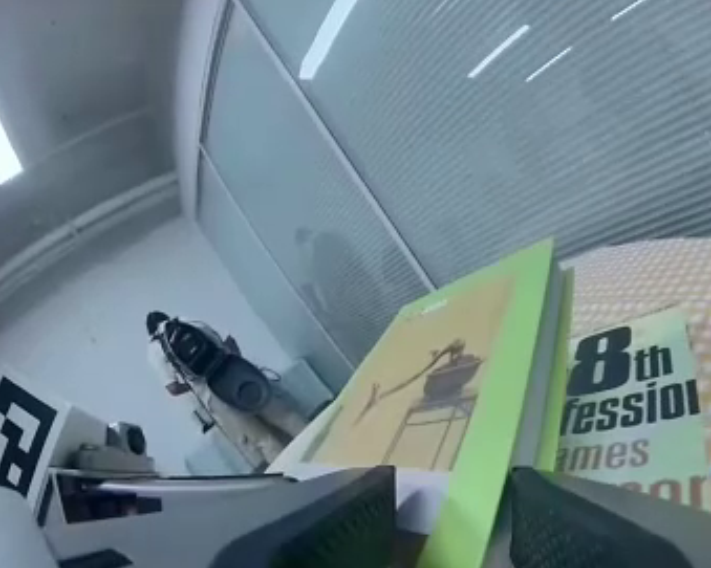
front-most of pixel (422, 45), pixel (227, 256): Pixel (422, 45).
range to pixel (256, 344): 291.5 cm.
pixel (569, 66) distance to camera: 49.8 cm.
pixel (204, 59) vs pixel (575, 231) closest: Pixel (575, 231).
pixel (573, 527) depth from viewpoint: 5.1 cm.
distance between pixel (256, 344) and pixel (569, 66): 292.8 cm.
